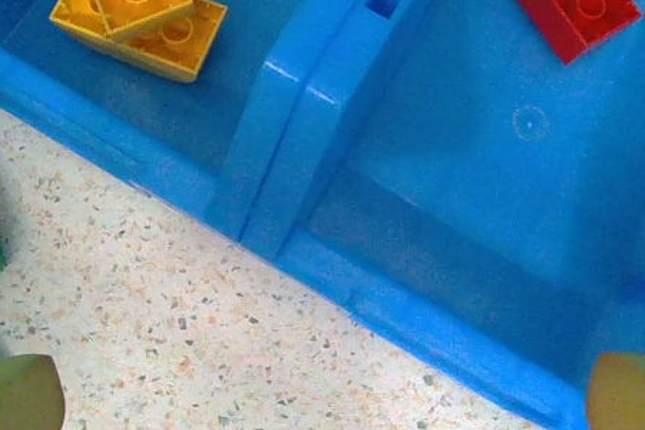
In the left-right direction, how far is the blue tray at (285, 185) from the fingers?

0.9 cm to the left.

